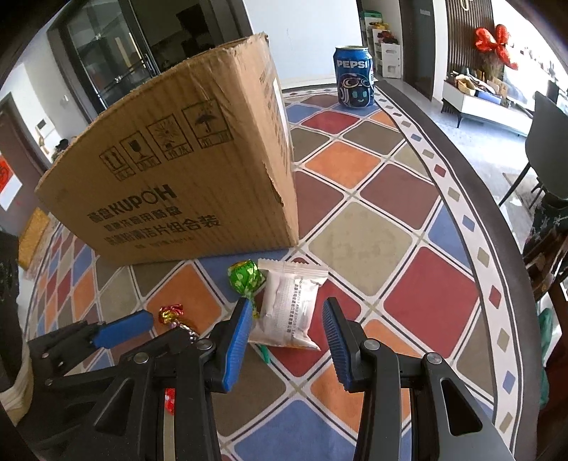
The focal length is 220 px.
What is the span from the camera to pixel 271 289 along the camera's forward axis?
0.442 feet

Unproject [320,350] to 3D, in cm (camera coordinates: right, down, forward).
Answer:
(2.2, 7.0, 13.3)

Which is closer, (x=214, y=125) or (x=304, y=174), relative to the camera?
(x=214, y=125)

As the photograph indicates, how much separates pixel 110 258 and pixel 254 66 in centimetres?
24.2

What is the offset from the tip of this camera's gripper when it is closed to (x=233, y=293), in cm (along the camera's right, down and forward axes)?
(-4.4, 0.2, 4.0)

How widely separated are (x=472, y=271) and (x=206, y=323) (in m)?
0.223

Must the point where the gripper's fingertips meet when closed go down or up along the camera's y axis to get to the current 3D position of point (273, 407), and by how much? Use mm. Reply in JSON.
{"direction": "down", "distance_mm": 72}

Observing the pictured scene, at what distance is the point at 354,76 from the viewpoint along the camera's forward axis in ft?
0.814

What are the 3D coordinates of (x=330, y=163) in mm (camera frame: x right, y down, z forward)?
(49, -90, 230)

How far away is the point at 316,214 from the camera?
19.5 cm

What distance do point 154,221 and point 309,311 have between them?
0.125 metres

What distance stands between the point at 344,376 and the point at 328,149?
0.244m

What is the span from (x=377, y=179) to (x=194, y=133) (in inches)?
7.14

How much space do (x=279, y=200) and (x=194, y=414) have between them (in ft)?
0.372

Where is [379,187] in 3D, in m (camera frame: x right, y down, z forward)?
(0.091, -0.056, 0.198)

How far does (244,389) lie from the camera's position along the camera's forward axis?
0.126 m

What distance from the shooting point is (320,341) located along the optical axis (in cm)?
13.6

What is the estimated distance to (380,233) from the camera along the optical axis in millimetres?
171

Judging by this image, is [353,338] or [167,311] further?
[167,311]

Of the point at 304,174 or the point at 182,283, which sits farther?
the point at 304,174

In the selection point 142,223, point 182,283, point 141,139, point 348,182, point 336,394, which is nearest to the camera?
point 141,139

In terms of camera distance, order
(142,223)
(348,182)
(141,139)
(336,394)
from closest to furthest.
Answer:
(141,139) → (336,394) → (142,223) → (348,182)

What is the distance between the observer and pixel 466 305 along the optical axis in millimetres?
121

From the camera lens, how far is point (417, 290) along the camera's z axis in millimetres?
139

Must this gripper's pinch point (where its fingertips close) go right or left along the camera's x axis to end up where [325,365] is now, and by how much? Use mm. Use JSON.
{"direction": "right", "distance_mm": 24}

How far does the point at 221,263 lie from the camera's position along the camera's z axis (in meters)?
0.187

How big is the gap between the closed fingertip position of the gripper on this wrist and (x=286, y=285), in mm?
12
